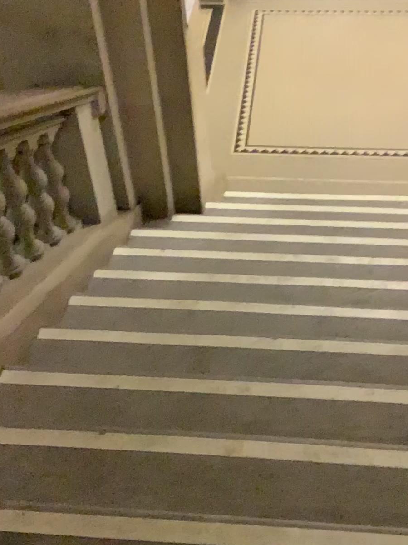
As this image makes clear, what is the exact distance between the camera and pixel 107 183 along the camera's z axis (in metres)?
3.91

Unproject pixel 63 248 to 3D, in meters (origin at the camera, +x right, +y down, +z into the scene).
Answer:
(-0.65, -0.11, 3.35)

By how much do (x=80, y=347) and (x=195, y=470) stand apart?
35.3 inches

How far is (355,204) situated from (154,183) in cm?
133

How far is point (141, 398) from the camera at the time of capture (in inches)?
93.5

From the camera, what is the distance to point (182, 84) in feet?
13.1

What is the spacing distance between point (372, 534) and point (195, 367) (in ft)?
3.45

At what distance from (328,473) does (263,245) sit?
82.3 inches

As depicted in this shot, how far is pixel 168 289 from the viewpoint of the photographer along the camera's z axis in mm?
3309

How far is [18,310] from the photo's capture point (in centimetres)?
271

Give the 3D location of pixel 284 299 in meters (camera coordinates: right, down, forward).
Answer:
(0.36, 0.12, 3.19)

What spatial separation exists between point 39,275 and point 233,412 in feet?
3.75

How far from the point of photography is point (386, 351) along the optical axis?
2.66 m

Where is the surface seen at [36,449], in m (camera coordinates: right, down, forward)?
(-0.47, 0.50, 2.09)

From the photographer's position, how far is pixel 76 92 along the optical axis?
3.22m

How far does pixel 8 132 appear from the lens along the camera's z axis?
278 centimetres

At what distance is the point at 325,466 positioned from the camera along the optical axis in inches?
77.8
